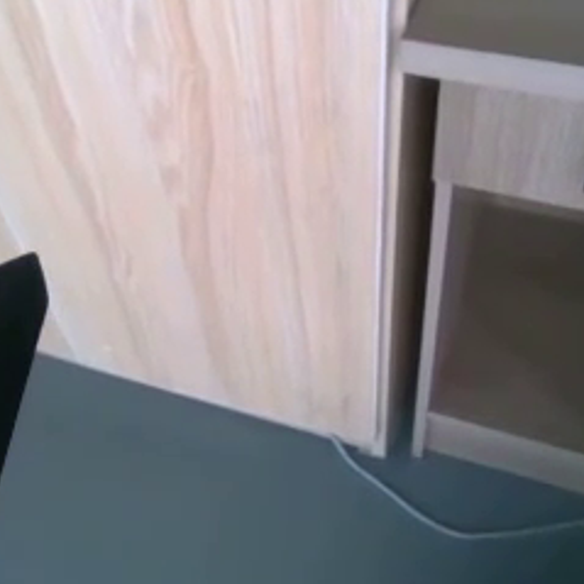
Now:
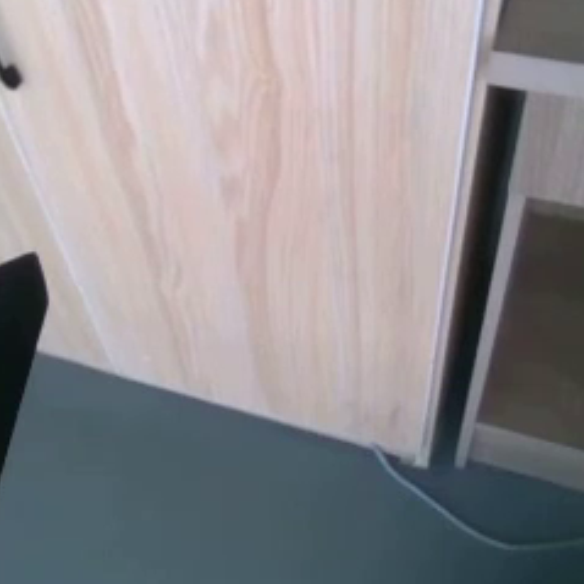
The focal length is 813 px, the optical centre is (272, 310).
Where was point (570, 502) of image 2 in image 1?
[525, 492]
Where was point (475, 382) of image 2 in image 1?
[423, 371]
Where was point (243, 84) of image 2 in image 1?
[171, 74]
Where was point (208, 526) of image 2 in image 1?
[168, 514]
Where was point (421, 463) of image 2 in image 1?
[378, 452]
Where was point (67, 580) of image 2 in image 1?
[27, 565]
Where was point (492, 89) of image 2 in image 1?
[408, 77]
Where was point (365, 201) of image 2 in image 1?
[296, 189]
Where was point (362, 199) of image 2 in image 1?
[294, 187]
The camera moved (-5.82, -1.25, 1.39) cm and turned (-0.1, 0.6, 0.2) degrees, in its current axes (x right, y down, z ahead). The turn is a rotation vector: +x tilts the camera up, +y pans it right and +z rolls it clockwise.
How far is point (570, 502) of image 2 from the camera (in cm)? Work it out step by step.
In image 1: (525, 492)
Lens distortion: small
With the camera's turn undone = (525, 492) rotated by (0.1, -0.6, -0.2) degrees = (516, 489)
Disparity in x = 516 - 570 = -54 px
Pixels from centre = 516 - 272 = 244 px
Depth = (focal length · move right - pixels from centre · move ahead) / disparity = (813 · (-5.82) - 244 · 1.39) / (-54) = (-4731.66 - 339.16) / (-54) = -5070.82 / (-54) = 93.9 cm
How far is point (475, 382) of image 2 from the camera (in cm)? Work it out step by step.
In image 1: (423, 371)
Lens distortion: small
With the camera's turn undone = (423, 371) rotated by (0.1, -0.6, -0.2) degrees = (414, 369)
Disparity in x = 414 - 475 = -61 px
Pixels from centre = 414 - 272 = 142 px
Depth = (focal length · move right - pixels from centre · move ahead) / disparity = (813 · (-5.82) - 142 · 1.39) / (-61) = (-4731.66 - 197.38) / (-61) = -4929.04 / (-61) = 80.8 cm
